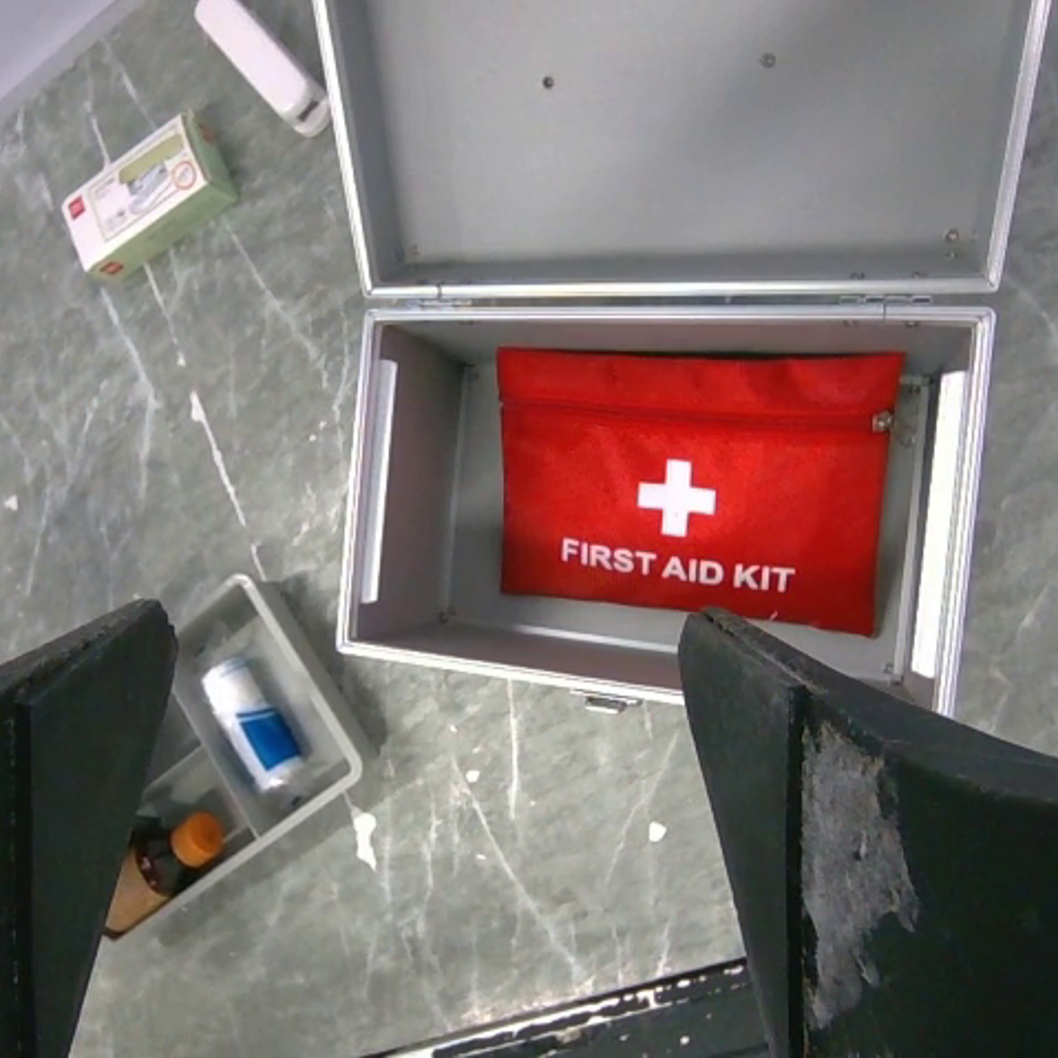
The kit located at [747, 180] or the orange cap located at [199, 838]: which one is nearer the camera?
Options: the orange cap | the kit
the kit

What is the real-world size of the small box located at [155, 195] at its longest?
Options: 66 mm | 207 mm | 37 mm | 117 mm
117 mm

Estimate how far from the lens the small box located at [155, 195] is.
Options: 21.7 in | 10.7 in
21.7 in

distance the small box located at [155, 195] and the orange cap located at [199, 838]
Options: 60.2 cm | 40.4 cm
40.4 cm

